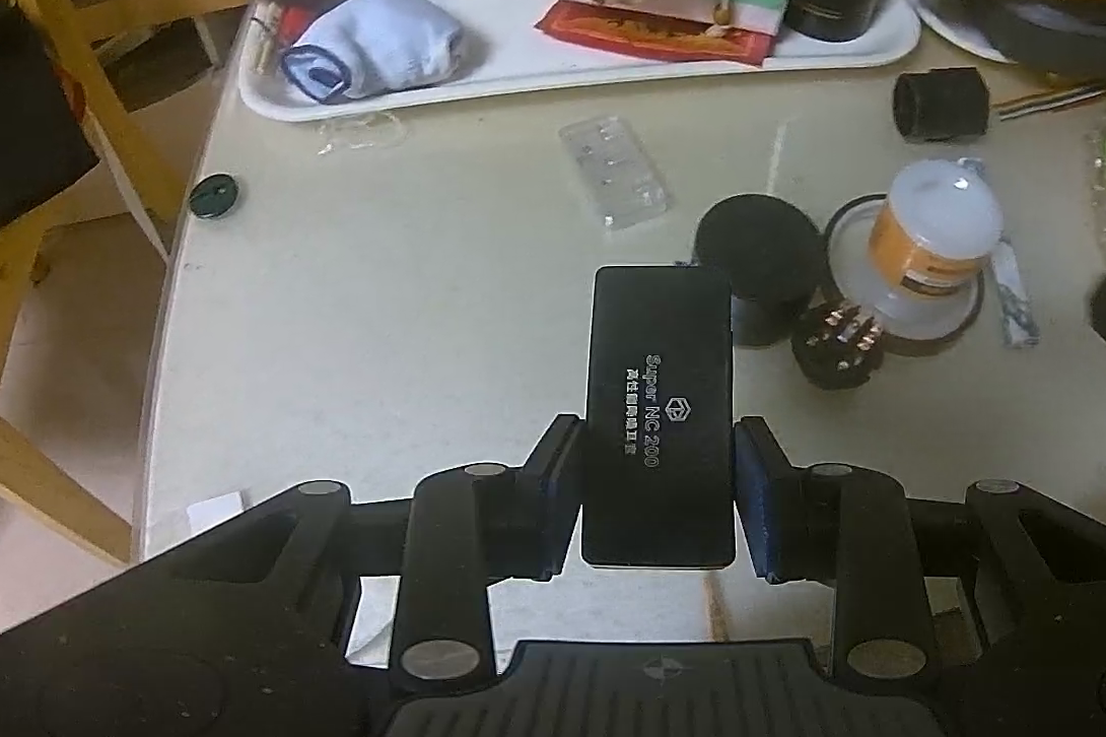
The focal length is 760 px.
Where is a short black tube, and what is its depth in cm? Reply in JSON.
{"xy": [940, 103], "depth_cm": 39.1}
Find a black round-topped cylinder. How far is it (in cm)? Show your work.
Pixel: (760, 268)
Opposite edges: (732, 197), (798, 325)
Span in the image = sqrt((798 - 732)^2 + (325 - 197)^2) = 144 px
Actual span ≈ 6.3 cm
Depth = focal length * actual span / span in the image = 760 * 6.3 / 144 = 33.2 cm
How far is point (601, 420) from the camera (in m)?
0.152
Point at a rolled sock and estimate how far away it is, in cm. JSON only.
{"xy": [374, 40], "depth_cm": 37.7}
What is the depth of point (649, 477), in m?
0.145
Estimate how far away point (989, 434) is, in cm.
31.8
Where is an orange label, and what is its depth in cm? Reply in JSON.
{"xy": [938, 238], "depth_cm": 30.4}
